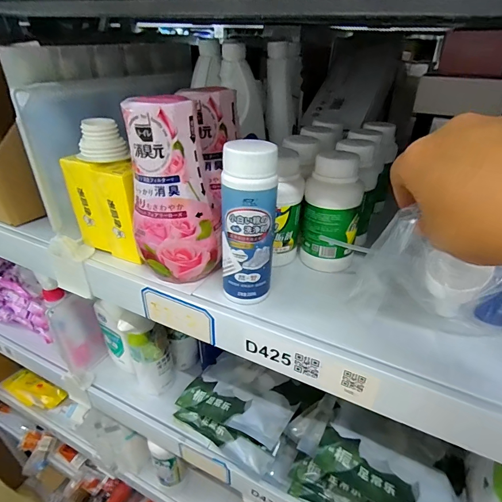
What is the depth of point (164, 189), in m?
0.304
